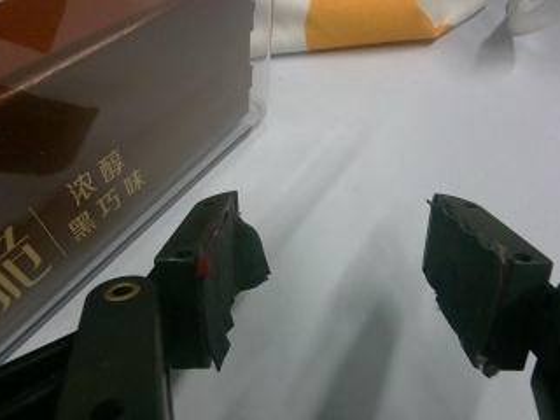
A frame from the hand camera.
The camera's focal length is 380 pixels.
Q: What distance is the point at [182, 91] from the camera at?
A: 0.113 meters
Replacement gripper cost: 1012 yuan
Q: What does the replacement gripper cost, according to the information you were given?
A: The replacement gripper costs 1012 yuan.
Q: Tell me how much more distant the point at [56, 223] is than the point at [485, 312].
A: 0.024 meters
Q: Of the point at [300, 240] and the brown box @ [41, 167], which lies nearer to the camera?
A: the brown box @ [41, 167]
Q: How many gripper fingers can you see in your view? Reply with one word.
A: Two
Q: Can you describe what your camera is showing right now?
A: My two dark gripper fingers are open over a white surface, with a brown package with gold lettering on the left and an orange-and-white cloth at the top.
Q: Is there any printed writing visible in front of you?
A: Yes, there are gold Chinese characters printed on the item at the left.
